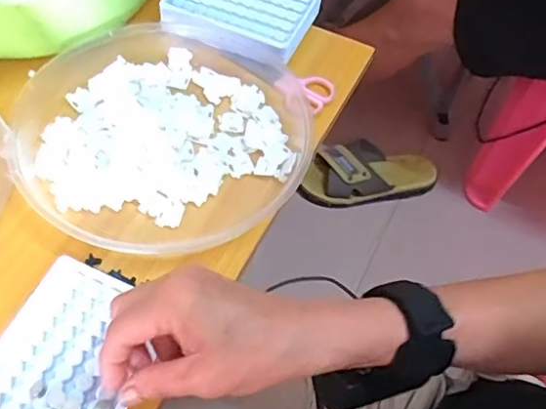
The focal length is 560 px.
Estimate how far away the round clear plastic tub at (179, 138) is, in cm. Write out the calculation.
Endpoints: (9, 138), (313, 140)
Actual span ≈ 25.0 cm
Span in pixels = √((313 - 9)² + (140 - 138)²) = 304 px
Depth = focal length × actual span / span in pixels = 560 × 25.0 / 304 = 46.1 cm
